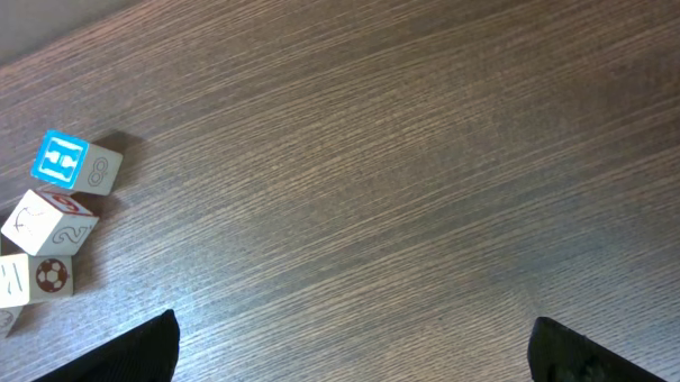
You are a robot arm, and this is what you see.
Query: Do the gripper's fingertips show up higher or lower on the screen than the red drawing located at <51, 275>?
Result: lower
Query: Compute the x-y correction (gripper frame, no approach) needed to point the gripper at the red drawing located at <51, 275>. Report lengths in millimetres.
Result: 188 mm left / 63 mm down
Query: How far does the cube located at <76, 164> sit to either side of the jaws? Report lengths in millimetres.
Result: 166 mm left
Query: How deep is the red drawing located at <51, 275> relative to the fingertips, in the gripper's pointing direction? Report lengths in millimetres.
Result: 110 mm
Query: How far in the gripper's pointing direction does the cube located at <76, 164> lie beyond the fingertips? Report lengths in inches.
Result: 5.2 in
